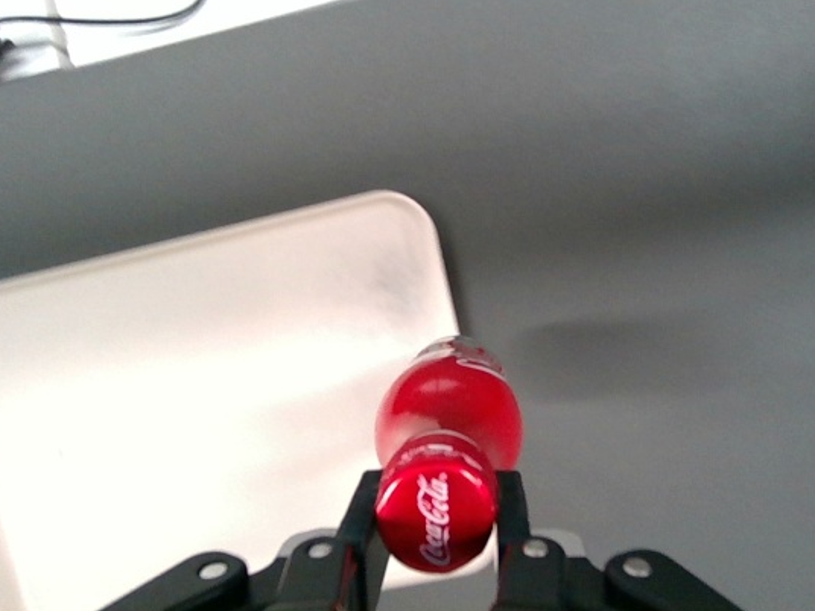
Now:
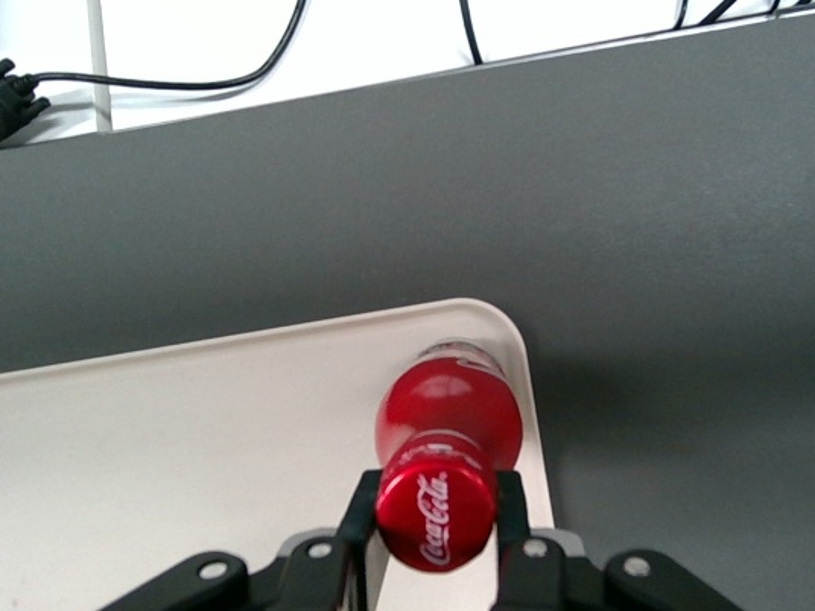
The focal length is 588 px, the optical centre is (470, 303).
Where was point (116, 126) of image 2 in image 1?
[76, 62]
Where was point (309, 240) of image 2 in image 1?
[254, 152]
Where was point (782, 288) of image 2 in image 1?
[640, 167]
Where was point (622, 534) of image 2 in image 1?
[520, 367]
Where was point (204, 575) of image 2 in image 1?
on the gripper
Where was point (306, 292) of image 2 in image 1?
[257, 196]
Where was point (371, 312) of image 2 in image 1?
[311, 208]
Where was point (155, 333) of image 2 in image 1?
[137, 238]
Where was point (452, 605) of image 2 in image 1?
hidden
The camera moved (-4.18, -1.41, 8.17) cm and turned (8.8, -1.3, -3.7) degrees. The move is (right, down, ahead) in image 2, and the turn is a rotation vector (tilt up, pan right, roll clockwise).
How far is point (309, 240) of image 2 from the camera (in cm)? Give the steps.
Match in image 1: (254, 152)
Lens distortion: small
Corrected for the turn = (254, 152) rotated by (-8.8, 1.3, 3.7) degrees = (282, 233)
Disparity in x = 282 - 309 = -27 px
Pixels from centre = 282 - 470 = -188 px
Depth = (focal length * move right - pixels from centre * move ahead) / disparity = (588 * (-4.18) - (-188) * 8.17) / (-27) = (-2457.84 - (-1535.96)) / (-27) = -921.88 / (-27) = 34.1 cm
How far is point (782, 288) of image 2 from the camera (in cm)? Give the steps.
Match in image 1: (640, 167)
Lens distortion: small
Corrected for the turn = (640, 167) rotated by (-8.8, 1.3, 3.7) degrees = (656, 270)
Disparity in x = 656 - 782 = -126 px
Pixels from centre = 656 - 470 = 186 px
Depth = (focal length * move right - pixels from centre * move ahead) / disparity = (588 * (-4.18) - 186 * 8.17) / (-126) = (-2457.84 - 1519.62) / (-126) = -3977.46 / (-126) = 31.6 cm
